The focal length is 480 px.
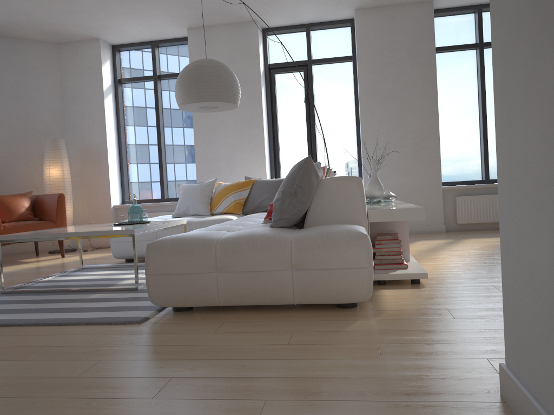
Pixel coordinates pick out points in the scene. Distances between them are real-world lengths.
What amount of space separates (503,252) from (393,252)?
6.32 ft

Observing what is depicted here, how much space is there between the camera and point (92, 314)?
2.74 metres

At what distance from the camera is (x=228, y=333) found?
2.24 metres

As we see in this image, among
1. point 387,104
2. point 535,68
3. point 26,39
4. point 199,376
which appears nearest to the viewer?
point 535,68

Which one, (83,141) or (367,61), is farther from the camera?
(83,141)

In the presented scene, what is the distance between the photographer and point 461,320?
2.23m

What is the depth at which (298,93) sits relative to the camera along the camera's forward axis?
693cm

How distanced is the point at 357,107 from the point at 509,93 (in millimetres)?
5557

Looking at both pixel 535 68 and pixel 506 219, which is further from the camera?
pixel 506 219

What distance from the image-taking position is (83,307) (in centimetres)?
292

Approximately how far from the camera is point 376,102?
20.7ft

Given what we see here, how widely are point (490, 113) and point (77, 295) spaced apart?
5.70 m

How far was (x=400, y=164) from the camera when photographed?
630cm

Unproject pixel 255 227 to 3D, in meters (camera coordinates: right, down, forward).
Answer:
(-0.14, 0.13, 3.16)

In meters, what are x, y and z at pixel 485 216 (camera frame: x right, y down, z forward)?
(2.70, 0.12, 6.20)

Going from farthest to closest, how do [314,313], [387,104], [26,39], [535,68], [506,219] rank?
1. [26,39]
2. [387,104]
3. [314,313]
4. [506,219]
5. [535,68]

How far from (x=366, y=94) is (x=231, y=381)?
529cm

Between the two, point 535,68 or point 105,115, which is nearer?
point 535,68

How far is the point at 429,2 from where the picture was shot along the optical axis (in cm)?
617

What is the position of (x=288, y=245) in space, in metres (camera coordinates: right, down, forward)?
(0.06, 0.20, 2.54)

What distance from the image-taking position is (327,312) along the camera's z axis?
8.28 ft

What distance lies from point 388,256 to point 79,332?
6.53 ft

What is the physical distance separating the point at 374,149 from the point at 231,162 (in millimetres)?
1938
